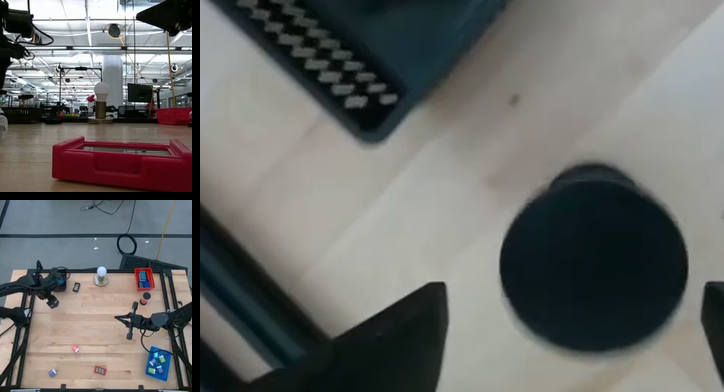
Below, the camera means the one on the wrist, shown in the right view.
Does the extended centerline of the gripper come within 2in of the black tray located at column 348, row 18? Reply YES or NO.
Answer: NO
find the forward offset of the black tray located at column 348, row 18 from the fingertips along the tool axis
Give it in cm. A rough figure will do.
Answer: 13cm forward.
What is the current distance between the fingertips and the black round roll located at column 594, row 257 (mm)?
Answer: About 11mm.
